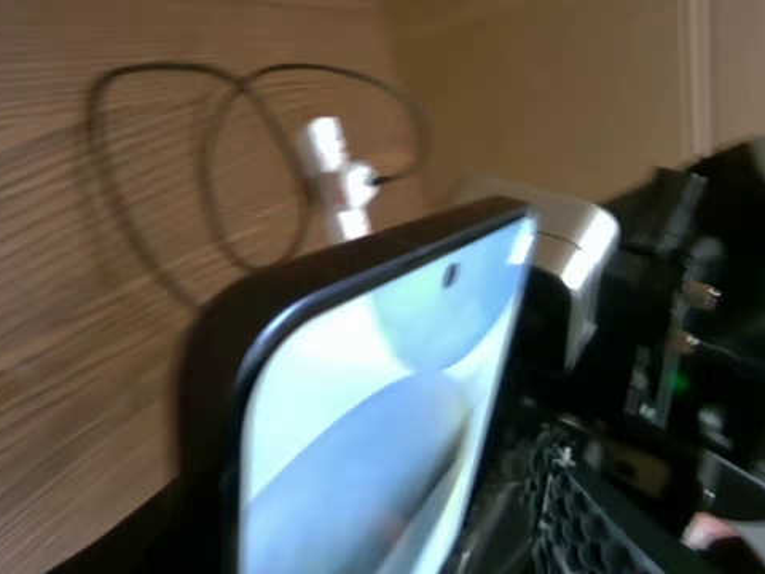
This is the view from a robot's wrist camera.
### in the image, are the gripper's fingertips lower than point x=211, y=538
No.

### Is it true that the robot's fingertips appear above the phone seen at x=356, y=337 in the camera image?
No.

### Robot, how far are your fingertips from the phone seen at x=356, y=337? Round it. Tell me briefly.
Distance from the claw tips to the phone seen at x=356, y=337 is estimated at 5 centimeters.

